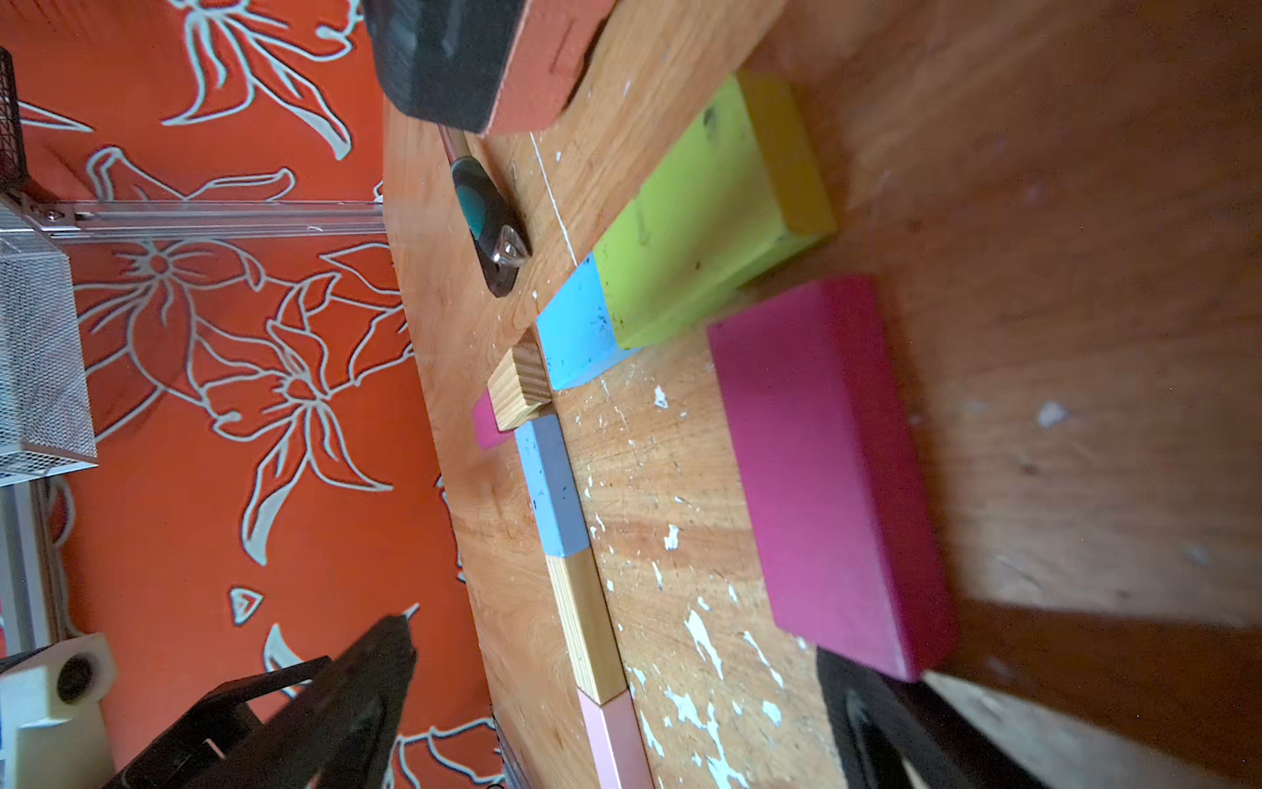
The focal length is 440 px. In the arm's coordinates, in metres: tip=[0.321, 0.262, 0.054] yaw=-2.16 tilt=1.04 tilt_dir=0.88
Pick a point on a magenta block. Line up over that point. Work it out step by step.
Magenta block: at (817, 423)
Going straight down, the gripper lands at: (758, 563)
Offset right in the picture ≈ 0.019 m
Offset up in the picture ≈ 0.050 m
Picture right, in the arm's axes = (cos(yaw), sin(yaw)) = (cos(-2.16), sin(-2.16)) = (-0.556, -0.831)
Picture up, in the arm's axes = (-sin(yaw), cos(yaw)) = (0.831, -0.556)
Move = offset right * picture right + offset up * picture up = 0.019 * (-0.556, -0.831) + 0.050 * (0.831, -0.556) = (0.031, -0.044) m
Goal = tip + move = (0.321, 0.262) + (0.031, -0.044) = (0.352, 0.218) m
Distance to move = sqrt(0.031^2 + (-0.044)^2) = 0.054 m
Lined up before the move (within 0.02 m)? 0.054 >= 0.02, so no
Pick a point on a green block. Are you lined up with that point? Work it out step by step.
Green block: at (729, 206)
Going straight down, the gripper lands at: (758, 563)
Offset right in the picture ≈ -0.007 m
Offset up in the picture ≈ 0.081 m
Picture right, in the arm's axes = (cos(yaw), sin(yaw)) = (cos(-2.16), sin(-2.16)) = (-0.556, -0.831)
Picture up, in the arm's axes = (-sin(yaw), cos(yaw)) = (0.831, -0.556)
Move = offset right * picture right + offset up * picture up = -0.007 * (-0.556, -0.831) + 0.081 * (0.831, -0.556) = (0.071, -0.039) m
Goal = tip + move = (0.321, 0.262) + (0.071, -0.039) = (0.392, 0.223) m
Distance to move = sqrt(0.071^2 + (-0.039)^2) = 0.081 m
Lined up (within 0.02 m)? 0.081 >= 0.02, so no
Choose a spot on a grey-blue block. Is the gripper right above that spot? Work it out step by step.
Grey-blue block: at (541, 442)
Going straight down, the gripper lands at: (758, 563)
Offset right in the picture ≈ -0.118 m
Offset up in the picture ≈ -0.019 m (measured parallel to the ground, though from here the point appears above the landing spot)
Picture right, in the arm's axes = (cos(yaw), sin(yaw)) = (cos(-2.16), sin(-2.16)) = (-0.556, -0.831)
Picture up, in the arm's axes = (-sin(yaw), cos(yaw)) = (0.831, -0.556)
Move = offset right * picture right + offset up * picture up = -0.118 * (-0.556, -0.831) + (-0.019) * (0.831, -0.556) = (0.050, 0.109) m
Goal = tip + move = (0.321, 0.262) + (0.050, 0.109) = (0.371, 0.371) m
Distance to move = sqrt(0.050^2 + 0.109^2) = 0.120 m
Lined up (within 0.02 m)? 0.120 >= 0.02, so no
